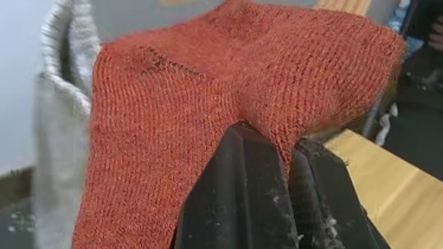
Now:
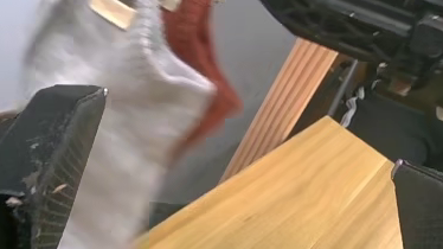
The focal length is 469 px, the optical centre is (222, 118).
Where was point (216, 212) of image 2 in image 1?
hidden
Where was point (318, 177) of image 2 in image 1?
hidden
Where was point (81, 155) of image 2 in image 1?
on the gripper
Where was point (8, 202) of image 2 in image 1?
on the gripper
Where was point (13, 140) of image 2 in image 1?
on the gripper
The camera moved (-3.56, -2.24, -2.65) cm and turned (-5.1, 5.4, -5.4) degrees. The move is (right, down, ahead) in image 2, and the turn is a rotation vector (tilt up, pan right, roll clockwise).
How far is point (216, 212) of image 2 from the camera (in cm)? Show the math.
Same point in image 1: hidden, so can't triangulate
Depth by eye ≈ 42.3 cm
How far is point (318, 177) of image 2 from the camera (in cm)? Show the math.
Same point in image 1: hidden, so can't triangulate
Depth by eye ≈ 51.1 cm
